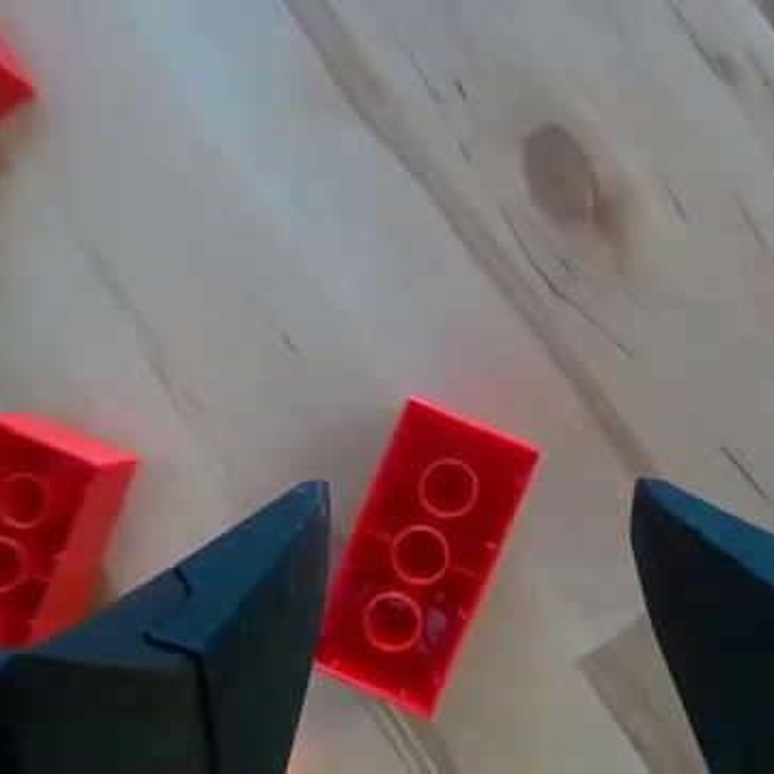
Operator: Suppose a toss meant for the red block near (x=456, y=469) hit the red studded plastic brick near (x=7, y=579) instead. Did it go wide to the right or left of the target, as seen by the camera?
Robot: left
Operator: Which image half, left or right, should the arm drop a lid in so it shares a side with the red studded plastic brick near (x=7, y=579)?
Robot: left
